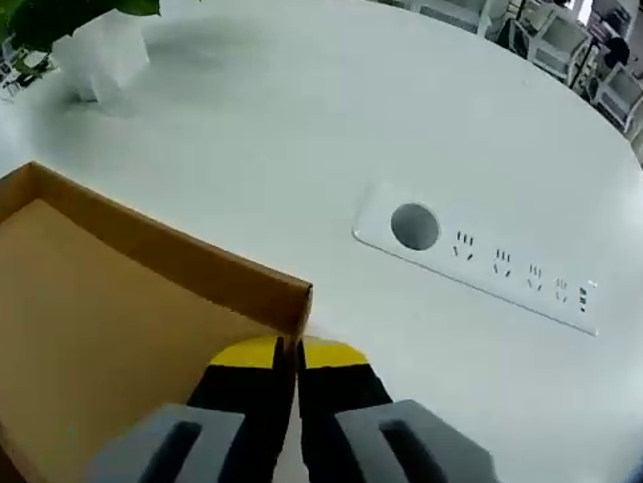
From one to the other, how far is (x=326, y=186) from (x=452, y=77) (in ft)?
0.956

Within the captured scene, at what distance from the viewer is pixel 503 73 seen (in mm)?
366

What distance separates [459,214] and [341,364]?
186 millimetres

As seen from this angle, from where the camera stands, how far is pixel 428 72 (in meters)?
0.326

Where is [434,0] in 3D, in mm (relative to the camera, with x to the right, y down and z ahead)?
(737, -1383, 1090)

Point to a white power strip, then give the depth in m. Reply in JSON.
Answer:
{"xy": [487, 259], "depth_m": 0.206}

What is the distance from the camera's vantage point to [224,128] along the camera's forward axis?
0.825 ft

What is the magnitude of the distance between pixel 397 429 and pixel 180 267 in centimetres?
14.1

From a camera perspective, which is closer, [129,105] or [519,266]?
[519,266]

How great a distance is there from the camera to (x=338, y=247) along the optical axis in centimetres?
20.4

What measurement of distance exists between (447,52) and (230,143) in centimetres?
41.2

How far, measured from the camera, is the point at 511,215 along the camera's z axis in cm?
22.7

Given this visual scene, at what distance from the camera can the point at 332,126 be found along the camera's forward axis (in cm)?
25.9

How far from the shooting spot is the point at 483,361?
0.170m

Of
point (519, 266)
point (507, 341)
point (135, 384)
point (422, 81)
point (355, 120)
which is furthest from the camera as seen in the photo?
point (422, 81)

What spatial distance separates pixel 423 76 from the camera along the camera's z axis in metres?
0.319

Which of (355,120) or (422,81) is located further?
(422,81)

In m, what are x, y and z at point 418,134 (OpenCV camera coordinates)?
(0.103, -0.107, 0.262)
